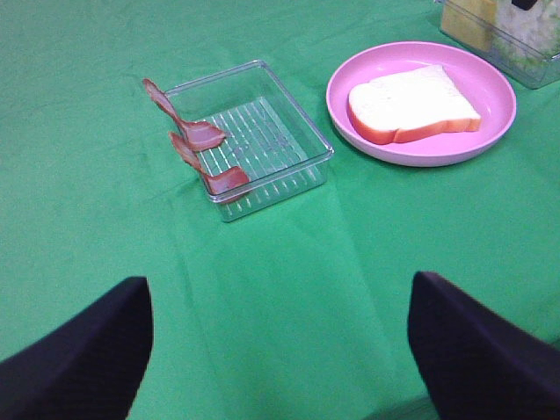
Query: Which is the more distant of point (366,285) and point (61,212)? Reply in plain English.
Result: When point (366,285) and point (61,212) are compared by camera distance, the farther is point (61,212).
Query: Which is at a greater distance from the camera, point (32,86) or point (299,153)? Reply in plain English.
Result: When point (32,86) and point (299,153) are compared by camera distance, the farther is point (32,86).
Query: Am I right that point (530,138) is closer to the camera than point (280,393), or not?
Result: no
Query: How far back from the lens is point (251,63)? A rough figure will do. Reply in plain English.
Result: The camera is separated from point (251,63) by 0.53 meters.
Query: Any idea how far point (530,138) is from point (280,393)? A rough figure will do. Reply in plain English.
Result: Measured point to point, point (530,138) and point (280,393) are 0.38 meters apart.
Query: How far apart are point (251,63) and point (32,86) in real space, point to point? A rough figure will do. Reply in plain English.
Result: The estimated distance from point (32,86) to point (251,63) is 0.33 meters.
